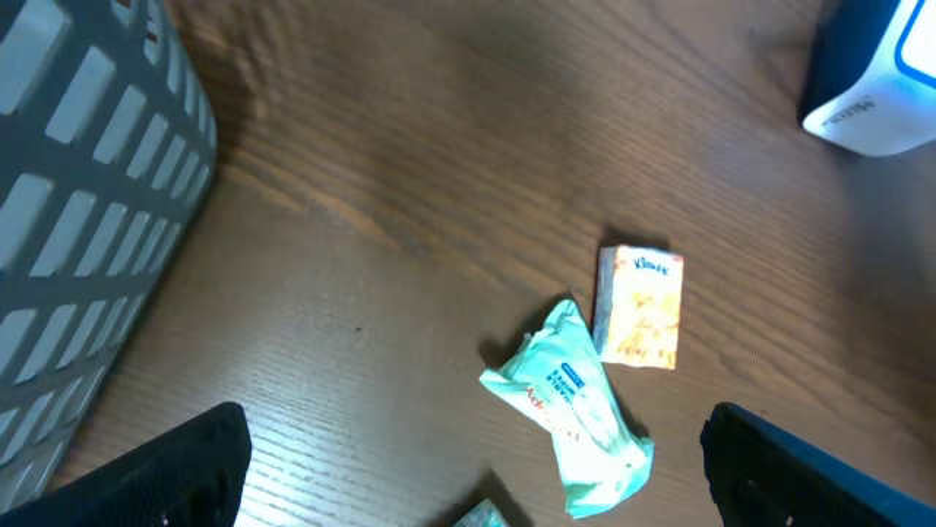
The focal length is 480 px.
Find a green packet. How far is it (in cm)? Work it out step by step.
Pixel: (550, 381)
Edges: (525, 338), (628, 495)
Size in pixels = sqrt((628 - 525)^2 + (495 - 338)^2) = 188 px
True size: about 11.2 cm
Distance = focal length * true size / size in pixels = 480 * 11.2 / 188 = 28.6 cm
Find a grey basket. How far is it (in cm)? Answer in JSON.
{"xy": [108, 138], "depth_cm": 13.6}
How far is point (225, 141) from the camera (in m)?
0.28
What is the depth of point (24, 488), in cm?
20.9
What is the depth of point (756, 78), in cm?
36.3
